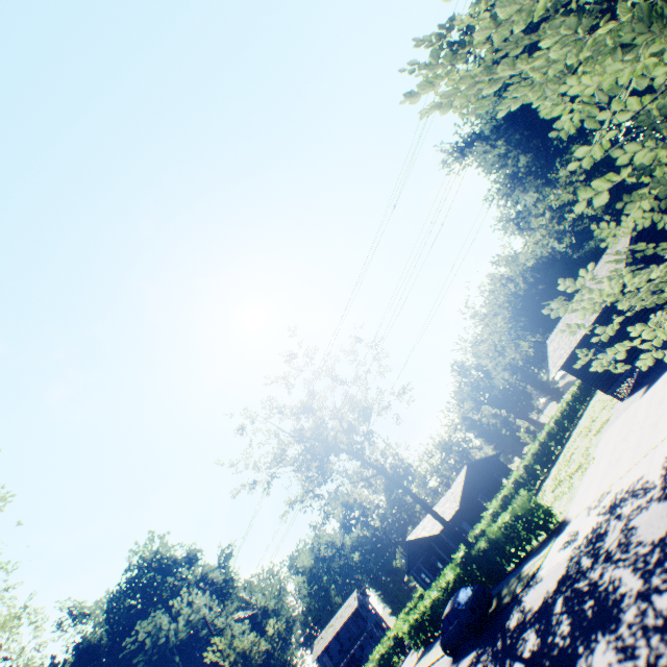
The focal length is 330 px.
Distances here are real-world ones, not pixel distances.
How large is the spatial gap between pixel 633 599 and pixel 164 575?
4563 centimetres

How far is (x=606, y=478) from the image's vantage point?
51.5ft

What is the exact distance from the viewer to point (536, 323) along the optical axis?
50750mm

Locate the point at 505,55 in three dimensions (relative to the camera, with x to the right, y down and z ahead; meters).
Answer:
(19.54, -31.46, 37.78)

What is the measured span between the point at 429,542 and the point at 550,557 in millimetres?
25896

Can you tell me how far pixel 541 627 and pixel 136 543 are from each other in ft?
145

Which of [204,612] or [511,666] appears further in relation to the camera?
[204,612]

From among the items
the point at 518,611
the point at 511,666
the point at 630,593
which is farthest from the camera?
the point at 518,611

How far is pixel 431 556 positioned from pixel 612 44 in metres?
55.3

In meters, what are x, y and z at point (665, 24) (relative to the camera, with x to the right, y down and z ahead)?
(1.27, -1.18, 1.28)

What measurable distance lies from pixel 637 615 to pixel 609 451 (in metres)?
14.2

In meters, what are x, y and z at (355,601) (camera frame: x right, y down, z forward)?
(3.97, 47.58, 59.12)

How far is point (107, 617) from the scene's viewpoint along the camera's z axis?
31.9 m

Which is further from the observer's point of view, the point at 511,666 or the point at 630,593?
the point at 511,666

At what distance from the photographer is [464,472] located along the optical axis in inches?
1647

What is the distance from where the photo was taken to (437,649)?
23062 mm

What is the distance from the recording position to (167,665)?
2705 centimetres

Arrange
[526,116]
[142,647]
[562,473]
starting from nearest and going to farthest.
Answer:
1. [562,473]
2. [142,647]
3. [526,116]

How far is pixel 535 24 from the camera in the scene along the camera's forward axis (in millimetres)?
31859

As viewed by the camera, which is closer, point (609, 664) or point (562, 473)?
point (609, 664)

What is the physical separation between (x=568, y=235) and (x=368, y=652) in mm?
78276

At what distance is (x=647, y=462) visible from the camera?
40.7ft

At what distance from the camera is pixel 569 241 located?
53031 mm
